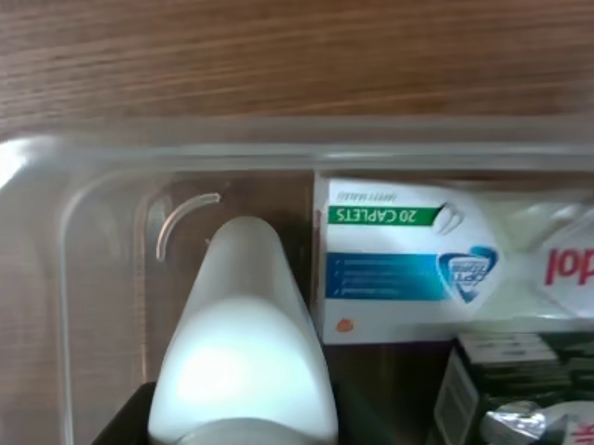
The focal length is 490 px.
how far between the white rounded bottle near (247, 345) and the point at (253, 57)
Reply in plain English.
~121 mm

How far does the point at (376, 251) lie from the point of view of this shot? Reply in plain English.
Its depth is about 149 mm.

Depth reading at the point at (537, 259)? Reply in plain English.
It's about 155 mm away.

